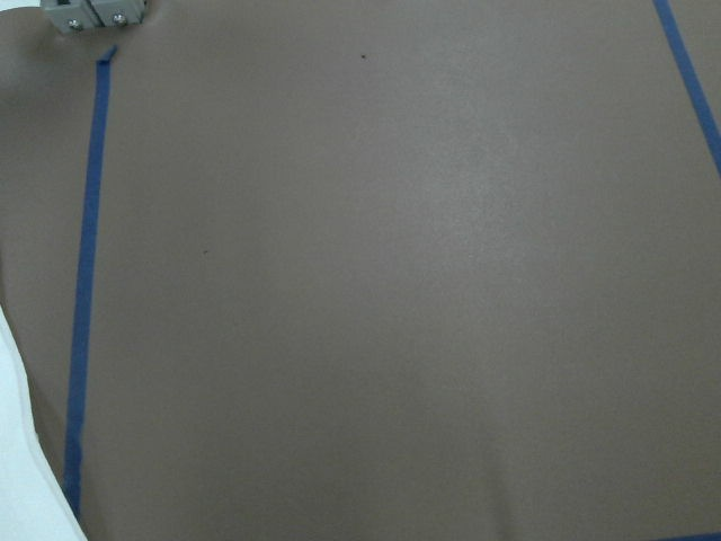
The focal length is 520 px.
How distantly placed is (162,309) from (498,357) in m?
0.20

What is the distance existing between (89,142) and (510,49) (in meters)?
0.30

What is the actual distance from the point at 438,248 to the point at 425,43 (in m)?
0.16

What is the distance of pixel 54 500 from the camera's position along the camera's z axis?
271 mm

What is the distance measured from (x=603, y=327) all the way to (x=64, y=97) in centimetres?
38.6

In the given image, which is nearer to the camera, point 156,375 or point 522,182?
point 156,375

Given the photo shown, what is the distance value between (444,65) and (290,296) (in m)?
0.19

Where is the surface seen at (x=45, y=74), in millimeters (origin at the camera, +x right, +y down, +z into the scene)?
(-229, -141, 376)

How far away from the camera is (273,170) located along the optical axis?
1.109ft

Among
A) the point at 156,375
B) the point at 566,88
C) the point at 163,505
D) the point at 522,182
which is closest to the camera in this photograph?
the point at 163,505

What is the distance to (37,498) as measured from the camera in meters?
0.27

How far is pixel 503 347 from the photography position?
28.9 centimetres

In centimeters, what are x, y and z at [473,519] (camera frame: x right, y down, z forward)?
(5.5, 12.3, 25.6)

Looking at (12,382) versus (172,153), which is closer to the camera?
(12,382)

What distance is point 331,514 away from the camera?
263mm

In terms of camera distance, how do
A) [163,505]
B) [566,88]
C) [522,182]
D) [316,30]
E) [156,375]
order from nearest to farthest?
[163,505], [156,375], [522,182], [566,88], [316,30]

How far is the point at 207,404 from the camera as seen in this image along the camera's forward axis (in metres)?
0.29

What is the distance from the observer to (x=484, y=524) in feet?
0.83

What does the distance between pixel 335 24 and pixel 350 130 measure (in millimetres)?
93

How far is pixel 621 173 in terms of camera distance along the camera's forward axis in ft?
1.07

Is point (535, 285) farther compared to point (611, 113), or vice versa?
point (611, 113)

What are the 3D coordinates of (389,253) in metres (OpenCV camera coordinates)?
(0.016, -0.009, 0.314)

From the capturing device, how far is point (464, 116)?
34.5 cm
